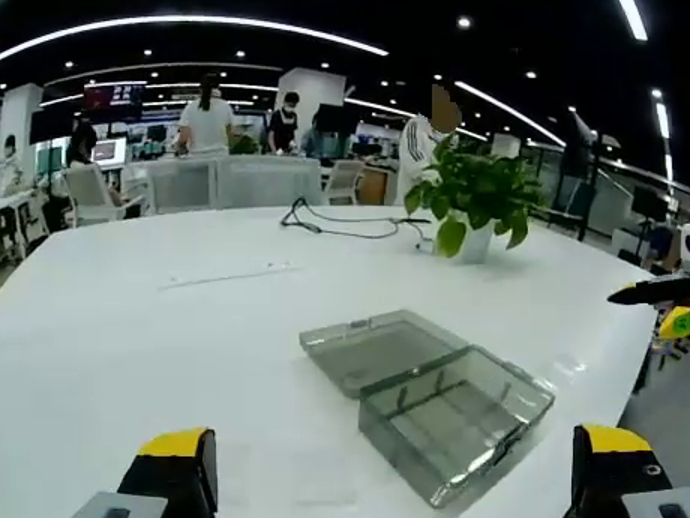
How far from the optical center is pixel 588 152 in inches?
66.15

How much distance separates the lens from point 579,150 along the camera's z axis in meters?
1.704

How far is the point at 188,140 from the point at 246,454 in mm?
2328

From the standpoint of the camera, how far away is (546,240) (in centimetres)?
126.3

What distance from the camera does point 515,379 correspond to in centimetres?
27.5

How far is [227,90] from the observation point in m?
5.154

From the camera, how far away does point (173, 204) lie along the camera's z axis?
5.580 feet

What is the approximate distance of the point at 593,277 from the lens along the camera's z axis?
0.830m

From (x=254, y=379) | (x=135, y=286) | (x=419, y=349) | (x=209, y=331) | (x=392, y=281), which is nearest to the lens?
(x=254, y=379)

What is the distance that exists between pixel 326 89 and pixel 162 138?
10.479ft

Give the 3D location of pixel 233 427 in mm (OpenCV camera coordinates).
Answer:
(-106, 146, 243)

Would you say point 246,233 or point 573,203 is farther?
point 573,203

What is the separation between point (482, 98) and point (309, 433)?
5790 millimetres

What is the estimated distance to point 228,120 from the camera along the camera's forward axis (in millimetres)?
2105

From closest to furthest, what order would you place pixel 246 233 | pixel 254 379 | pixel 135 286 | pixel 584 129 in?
pixel 254 379, pixel 135 286, pixel 246 233, pixel 584 129

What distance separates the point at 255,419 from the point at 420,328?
23.5 centimetres

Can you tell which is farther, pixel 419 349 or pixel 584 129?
pixel 584 129

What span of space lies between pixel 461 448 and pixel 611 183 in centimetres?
610.4

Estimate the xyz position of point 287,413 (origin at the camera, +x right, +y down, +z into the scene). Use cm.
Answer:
(-5.8, 14.2, 26.9)

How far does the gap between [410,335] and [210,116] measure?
2.260m

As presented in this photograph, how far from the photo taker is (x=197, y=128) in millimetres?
1986

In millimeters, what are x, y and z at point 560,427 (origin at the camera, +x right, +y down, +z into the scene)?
(231, 181, 249)
